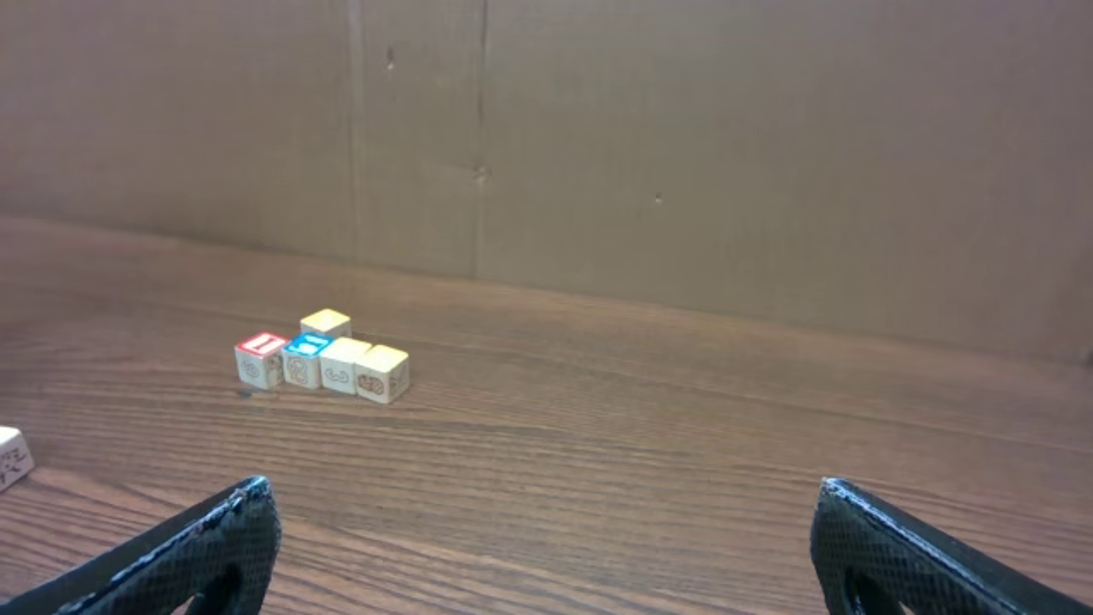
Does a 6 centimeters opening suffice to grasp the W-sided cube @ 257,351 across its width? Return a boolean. true
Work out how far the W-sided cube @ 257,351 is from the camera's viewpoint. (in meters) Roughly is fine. 0.42 meters
